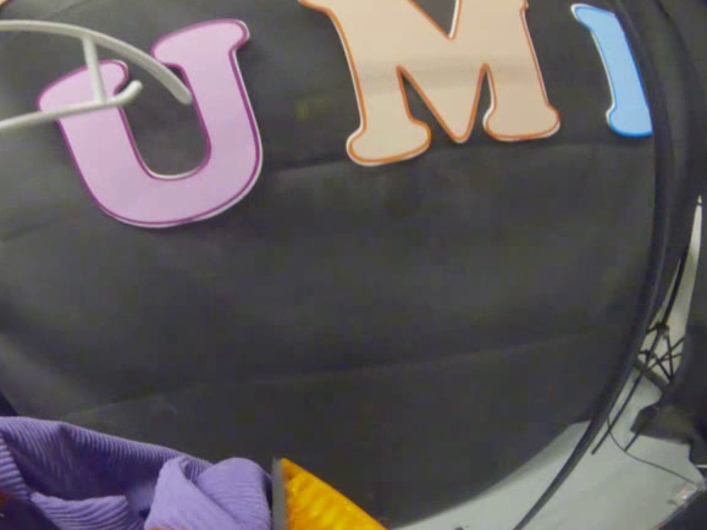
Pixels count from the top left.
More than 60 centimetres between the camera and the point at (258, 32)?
No
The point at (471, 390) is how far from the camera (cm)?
From the viewpoint of this photo, the point at (471, 390) is 69 centimetres away.
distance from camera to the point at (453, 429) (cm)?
The estimated depth of the point at (453, 429) from the camera is 73 centimetres.
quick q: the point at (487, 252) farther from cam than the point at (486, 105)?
Yes
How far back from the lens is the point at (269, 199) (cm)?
The camera sees the point at (269, 199) at a depth of 50 centimetres.
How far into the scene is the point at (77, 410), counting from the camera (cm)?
Seen from the camera, the point at (77, 410) lies at a depth of 51 centimetres.
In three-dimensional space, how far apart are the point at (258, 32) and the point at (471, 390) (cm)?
The point at (258, 32) and the point at (471, 390) are 74 centimetres apart.
